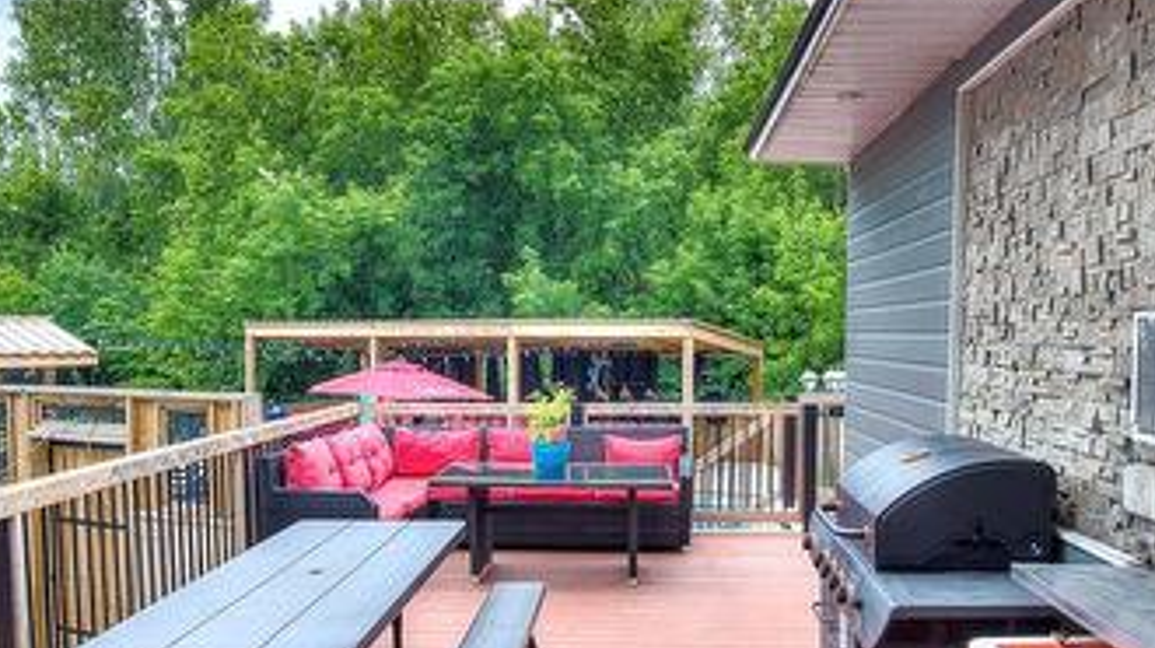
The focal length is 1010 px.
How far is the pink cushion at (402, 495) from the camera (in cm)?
662.9
